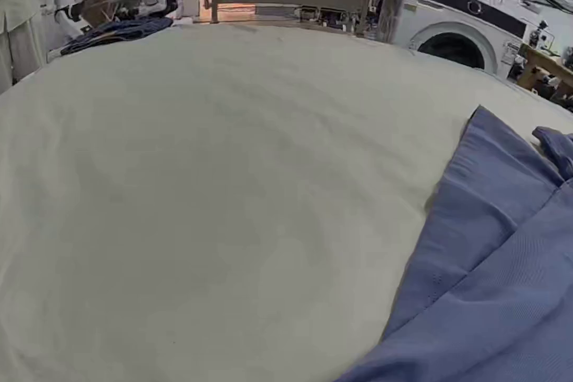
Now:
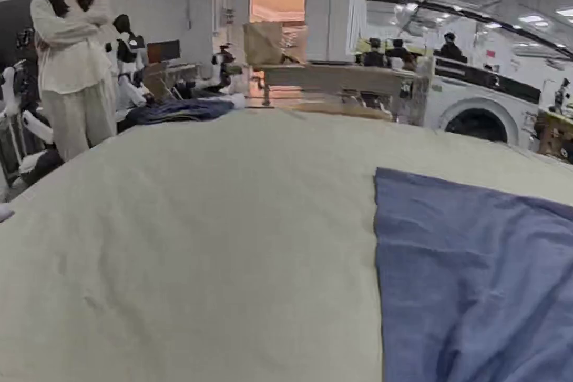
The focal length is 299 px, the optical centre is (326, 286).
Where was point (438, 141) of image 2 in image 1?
[414, 60]
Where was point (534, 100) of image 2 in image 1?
[518, 33]
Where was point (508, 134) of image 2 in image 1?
[485, 64]
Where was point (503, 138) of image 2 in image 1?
[480, 66]
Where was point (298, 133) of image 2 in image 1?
[244, 44]
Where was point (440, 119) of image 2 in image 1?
[411, 41]
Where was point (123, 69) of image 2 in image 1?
[60, 5]
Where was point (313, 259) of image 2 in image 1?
[251, 208]
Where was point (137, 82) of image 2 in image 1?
[75, 16]
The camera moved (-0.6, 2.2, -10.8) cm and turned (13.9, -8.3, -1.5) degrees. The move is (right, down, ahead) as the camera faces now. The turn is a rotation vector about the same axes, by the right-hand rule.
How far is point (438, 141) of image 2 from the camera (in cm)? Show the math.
Same point in image 1: (414, 60)
Lens distortion: too large to triangulate
Depth ≈ 74.3 cm
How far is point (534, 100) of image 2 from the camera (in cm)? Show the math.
Same point in image 1: (518, 33)
Lens distortion: too large to triangulate
Depth ≈ 105.1 cm
